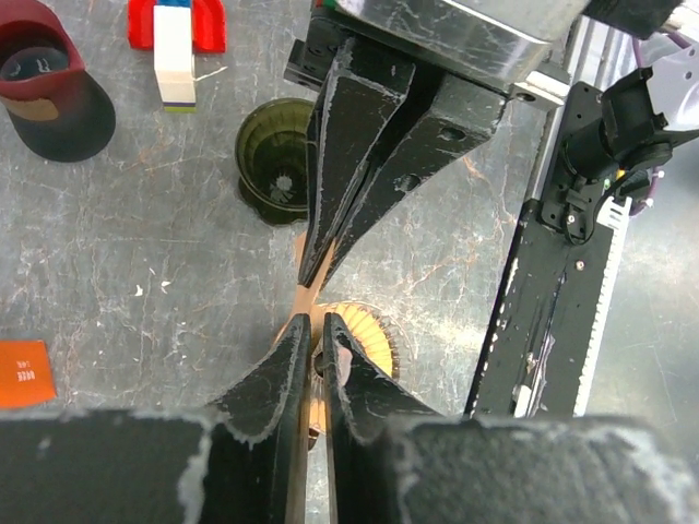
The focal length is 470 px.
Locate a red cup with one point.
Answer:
(32, 76)

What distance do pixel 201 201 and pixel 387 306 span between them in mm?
219

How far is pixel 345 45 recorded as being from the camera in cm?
12.8

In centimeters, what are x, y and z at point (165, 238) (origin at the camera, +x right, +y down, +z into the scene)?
(-18.1, -2.3, 45.4)

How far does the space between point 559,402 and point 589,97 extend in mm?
372

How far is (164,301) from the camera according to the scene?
1.454 feet

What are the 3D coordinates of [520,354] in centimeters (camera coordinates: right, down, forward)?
(18.6, 10.1, 52.7)

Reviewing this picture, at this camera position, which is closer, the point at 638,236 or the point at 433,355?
the point at 433,355

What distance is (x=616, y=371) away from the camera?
55.2 cm

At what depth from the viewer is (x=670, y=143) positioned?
466mm

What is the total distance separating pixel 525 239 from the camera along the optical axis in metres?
0.553

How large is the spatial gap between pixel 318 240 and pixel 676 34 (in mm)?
725

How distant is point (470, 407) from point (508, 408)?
44mm

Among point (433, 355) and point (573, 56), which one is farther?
point (573, 56)

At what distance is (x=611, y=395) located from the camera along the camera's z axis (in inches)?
21.42

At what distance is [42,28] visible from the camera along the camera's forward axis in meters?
0.355

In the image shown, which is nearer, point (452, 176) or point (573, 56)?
point (452, 176)

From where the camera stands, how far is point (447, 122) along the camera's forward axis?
0.444 ft

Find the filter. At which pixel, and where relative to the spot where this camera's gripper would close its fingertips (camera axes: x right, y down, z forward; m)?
(316, 286), offset (-0.005, -0.008, 0.064)
